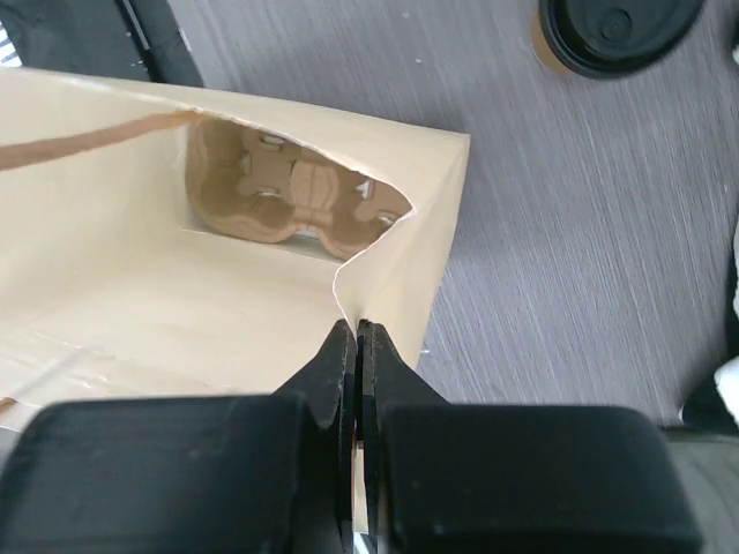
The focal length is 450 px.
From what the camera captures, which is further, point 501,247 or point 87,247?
point 501,247

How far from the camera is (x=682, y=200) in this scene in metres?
0.365

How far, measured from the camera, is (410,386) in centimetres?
8.9

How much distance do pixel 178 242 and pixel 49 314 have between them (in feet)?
0.383

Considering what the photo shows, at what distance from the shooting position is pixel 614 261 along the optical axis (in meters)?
0.385

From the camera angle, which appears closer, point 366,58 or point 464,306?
point 366,58

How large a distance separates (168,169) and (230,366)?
0.635 ft

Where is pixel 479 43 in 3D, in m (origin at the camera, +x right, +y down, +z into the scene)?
(0.084, -0.181, 0.348)

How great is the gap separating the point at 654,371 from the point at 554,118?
0.808 feet

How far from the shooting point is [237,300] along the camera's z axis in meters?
0.303

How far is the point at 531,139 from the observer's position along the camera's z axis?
364mm

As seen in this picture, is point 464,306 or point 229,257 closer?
point 229,257

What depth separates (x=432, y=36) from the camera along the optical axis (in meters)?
0.350

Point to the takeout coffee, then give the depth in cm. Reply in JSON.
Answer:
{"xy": [618, 24], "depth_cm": 24.6}

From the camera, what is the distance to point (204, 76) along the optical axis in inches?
14.82

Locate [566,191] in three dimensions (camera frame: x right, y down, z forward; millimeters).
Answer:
(162, -71, 373)

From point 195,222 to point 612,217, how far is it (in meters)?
0.349

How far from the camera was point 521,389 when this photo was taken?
0.429 meters

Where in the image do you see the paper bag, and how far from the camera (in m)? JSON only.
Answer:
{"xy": [173, 290], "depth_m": 0.301}
